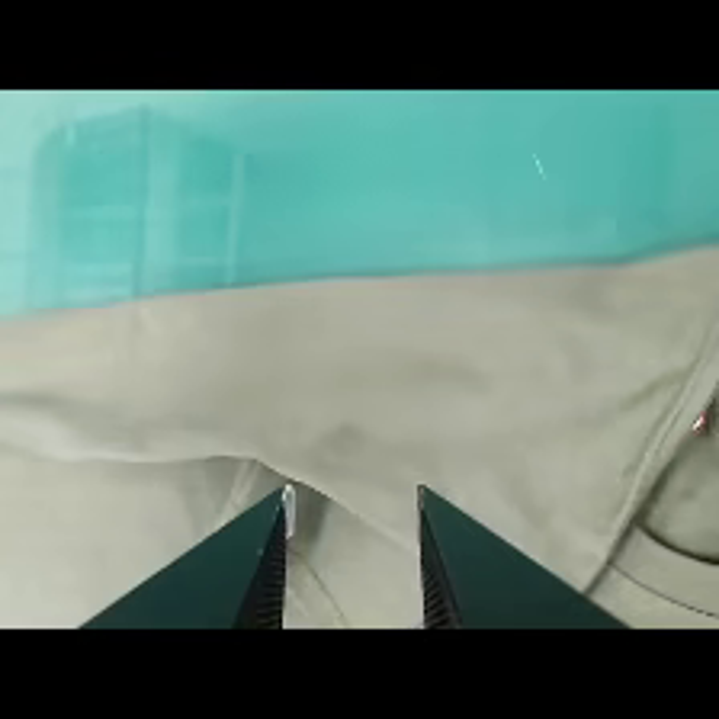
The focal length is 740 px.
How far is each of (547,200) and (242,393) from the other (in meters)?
0.199

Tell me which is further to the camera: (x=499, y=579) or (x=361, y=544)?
(x=361, y=544)

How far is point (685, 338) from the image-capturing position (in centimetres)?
32.6

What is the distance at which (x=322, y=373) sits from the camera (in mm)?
415

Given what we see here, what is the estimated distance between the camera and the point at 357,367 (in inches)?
15.92

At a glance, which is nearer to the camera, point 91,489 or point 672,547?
point 672,547

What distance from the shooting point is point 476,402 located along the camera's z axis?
1.234 feet

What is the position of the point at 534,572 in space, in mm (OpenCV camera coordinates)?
(36, 28, 120)

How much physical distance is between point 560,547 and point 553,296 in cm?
12.2

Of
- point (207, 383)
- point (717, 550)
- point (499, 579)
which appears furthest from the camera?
point (207, 383)

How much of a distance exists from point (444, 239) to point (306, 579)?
0.679 ft

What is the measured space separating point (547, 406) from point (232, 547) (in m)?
0.261

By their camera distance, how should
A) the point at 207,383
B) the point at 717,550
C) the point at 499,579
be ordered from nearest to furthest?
1. the point at 499,579
2. the point at 717,550
3. the point at 207,383

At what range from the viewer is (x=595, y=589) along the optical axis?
349 mm

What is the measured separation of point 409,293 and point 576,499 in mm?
133

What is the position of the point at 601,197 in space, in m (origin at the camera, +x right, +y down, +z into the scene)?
(0.137, -0.096, 0.349)

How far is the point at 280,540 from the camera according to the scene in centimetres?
15.5

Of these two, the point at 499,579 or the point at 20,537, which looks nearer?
the point at 499,579

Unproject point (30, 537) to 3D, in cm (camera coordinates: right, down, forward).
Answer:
(-20.5, 10.1, 53.7)

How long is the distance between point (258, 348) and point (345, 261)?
0.071m

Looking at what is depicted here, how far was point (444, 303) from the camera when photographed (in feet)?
1.249

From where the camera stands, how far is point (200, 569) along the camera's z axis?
0.123 m

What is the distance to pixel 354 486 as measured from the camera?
409mm
